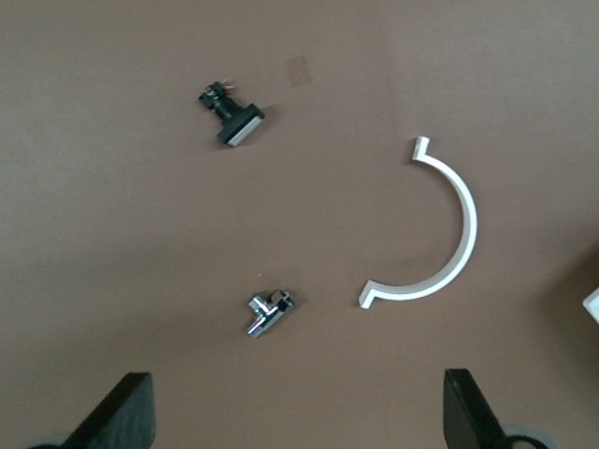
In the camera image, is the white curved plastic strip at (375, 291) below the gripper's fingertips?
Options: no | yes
no

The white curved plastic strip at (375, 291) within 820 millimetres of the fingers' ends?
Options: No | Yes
Yes

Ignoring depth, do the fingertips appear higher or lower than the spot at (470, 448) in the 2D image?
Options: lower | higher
higher

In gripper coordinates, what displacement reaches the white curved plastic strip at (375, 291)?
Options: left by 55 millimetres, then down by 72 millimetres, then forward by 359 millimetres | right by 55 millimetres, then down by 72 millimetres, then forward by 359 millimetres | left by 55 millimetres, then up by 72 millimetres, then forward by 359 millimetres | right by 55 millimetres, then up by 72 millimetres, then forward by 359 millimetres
right by 55 millimetres, then down by 72 millimetres, then forward by 359 millimetres

